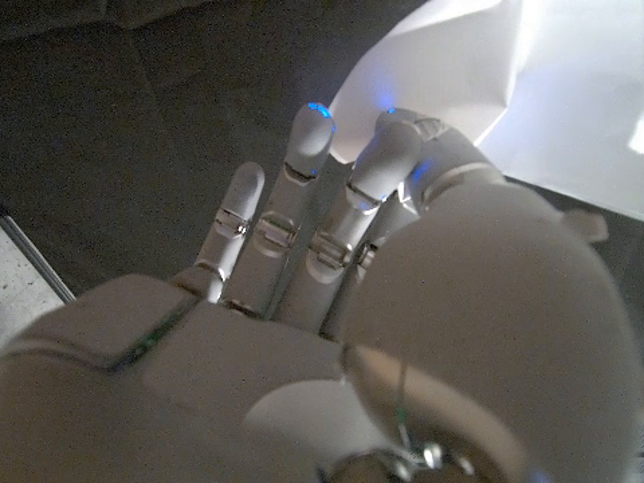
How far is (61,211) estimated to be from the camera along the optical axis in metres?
0.53

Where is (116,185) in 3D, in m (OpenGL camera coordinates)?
(-0.349, 0.086, -0.500)

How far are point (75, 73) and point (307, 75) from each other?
323mm

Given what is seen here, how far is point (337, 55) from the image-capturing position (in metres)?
0.40

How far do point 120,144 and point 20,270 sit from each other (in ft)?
1.43

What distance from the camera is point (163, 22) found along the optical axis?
0.38 metres

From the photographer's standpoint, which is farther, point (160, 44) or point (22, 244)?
point (22, 244)

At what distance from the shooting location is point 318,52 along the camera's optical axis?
401 millimetres

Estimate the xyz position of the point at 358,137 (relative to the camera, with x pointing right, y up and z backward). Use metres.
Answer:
(0.016, 0.043, -0.135)

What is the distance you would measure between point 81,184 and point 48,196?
0.07 metres

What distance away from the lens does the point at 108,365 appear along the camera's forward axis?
51 millimetres

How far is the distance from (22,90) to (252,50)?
0.34m

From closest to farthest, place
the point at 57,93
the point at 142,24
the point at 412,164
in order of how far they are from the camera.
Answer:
the point at 412,164 < the point at 142,24 < the point at 57,93

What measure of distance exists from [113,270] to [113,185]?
0.621 ft

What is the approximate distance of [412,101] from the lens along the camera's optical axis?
116mm

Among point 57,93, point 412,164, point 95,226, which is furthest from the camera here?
point 95,226

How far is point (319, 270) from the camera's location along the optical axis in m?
0.11

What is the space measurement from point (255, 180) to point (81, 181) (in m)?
0.52

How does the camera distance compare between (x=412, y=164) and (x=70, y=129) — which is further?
(x=70, y=129)

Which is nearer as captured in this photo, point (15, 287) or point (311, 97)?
point (311, 97)

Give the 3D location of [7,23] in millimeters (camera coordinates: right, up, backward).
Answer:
(-409, 261, -387)

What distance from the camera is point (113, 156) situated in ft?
1.55

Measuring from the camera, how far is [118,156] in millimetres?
473
